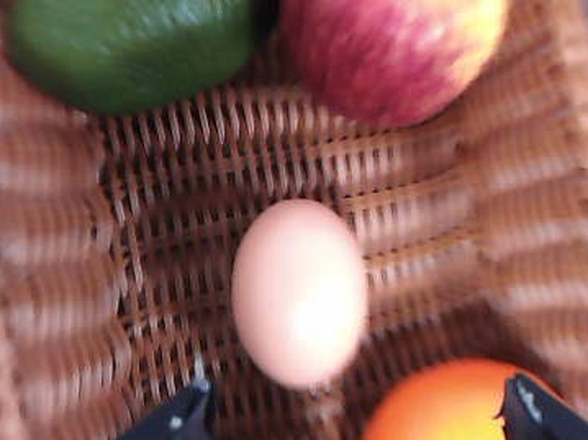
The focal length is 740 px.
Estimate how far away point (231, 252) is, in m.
0.26
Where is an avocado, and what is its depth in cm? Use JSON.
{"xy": [151, 8], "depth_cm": 21.7}
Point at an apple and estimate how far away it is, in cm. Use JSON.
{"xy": [395, 0], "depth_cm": 20.9}
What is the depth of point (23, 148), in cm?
22.3
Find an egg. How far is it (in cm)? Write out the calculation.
Location: (300, 278)
Edge pixels: (298, 200), (298, 388)
Size in the image = 388 - 200 = 188 px
Physical size ≈ 5.9 cm
Distance from the camera = focal length · physical size / size in the image = 740 · 5.9 / 188 = 23.2 cm
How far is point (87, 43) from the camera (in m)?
0.22
